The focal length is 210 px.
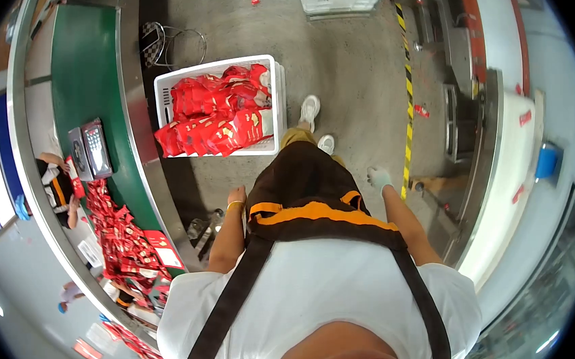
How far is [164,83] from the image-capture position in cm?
90.5

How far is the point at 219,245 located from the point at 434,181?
1.531 m

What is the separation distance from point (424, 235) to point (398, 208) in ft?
0.378

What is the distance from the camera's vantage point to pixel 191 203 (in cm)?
143.7

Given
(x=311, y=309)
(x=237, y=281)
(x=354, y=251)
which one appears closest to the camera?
(x=311, y=309)

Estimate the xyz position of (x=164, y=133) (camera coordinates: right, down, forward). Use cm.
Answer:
(-63.4, -23.7, 92.3)

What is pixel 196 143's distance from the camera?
3.091ft

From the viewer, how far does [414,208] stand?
4.845ft

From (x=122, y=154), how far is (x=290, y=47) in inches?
44.15

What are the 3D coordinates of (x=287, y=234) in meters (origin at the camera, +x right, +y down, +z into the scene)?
(0.000, 0.069, 0.257)

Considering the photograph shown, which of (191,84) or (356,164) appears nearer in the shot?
(191,84)

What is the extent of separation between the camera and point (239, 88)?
1020 millimetres

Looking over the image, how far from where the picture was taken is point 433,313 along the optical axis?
0.487ft

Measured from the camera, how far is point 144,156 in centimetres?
83.5

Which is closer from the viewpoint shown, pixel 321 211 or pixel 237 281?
pixel 237 281

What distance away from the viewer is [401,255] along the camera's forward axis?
223 mm

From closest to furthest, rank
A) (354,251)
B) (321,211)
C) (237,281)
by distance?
(237,281) → (354,251) → (321,211)

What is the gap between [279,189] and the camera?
0.548 m

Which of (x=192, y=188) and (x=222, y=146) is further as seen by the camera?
(x=192, y=188)

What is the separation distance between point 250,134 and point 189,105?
0.448 metres

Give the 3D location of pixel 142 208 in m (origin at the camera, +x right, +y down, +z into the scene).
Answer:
(-0.792, 0.162, 0.937)

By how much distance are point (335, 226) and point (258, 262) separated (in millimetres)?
111

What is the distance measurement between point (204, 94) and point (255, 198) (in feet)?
2.702
